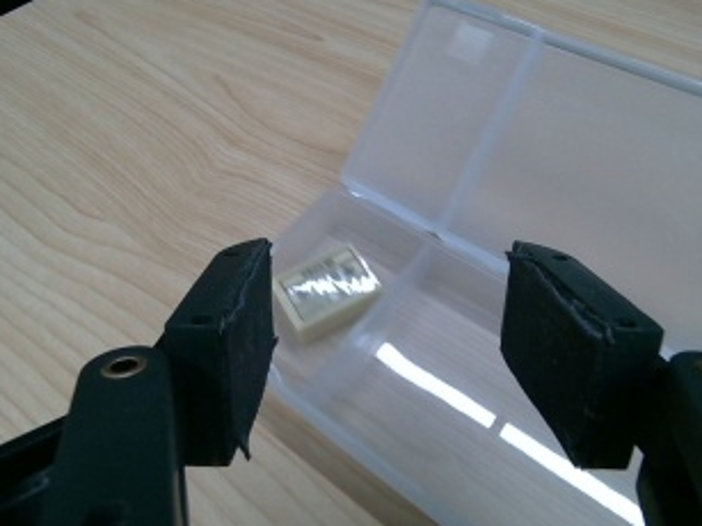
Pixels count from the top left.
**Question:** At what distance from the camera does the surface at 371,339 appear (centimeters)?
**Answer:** Approx. 17.0 centimeters.

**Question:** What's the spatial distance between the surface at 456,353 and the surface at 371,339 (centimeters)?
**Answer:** Approx. 2.9 centimeters.

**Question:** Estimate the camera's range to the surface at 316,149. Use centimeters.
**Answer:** Approx. 22.4 centimeters.

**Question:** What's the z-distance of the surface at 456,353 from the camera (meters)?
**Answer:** Approx. 0.166 meters.

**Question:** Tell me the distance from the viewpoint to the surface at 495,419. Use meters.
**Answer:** Approx. 0.154 meters.

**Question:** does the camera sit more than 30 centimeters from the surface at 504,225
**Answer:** No.

